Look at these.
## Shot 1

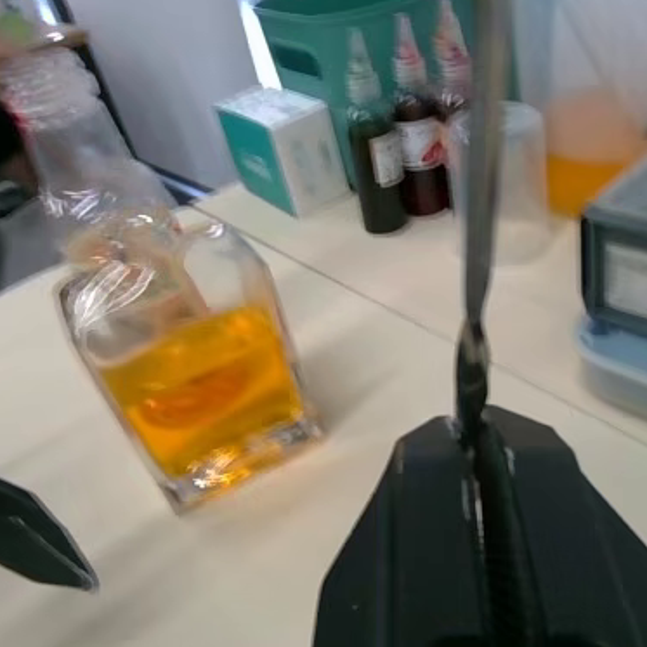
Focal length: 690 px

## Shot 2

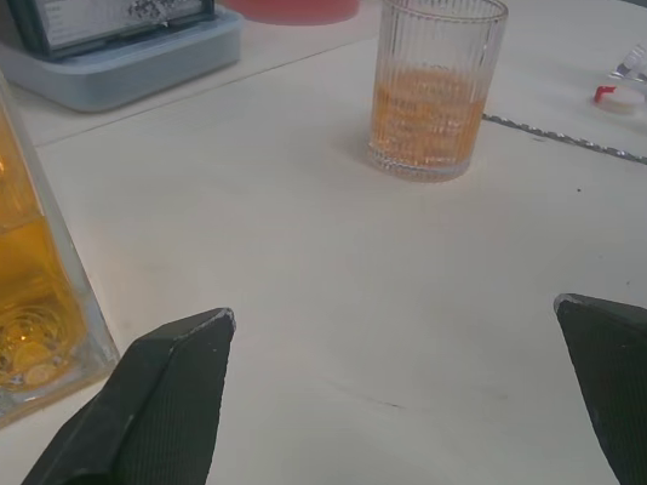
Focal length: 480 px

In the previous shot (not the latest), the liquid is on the left.
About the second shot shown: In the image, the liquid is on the right.
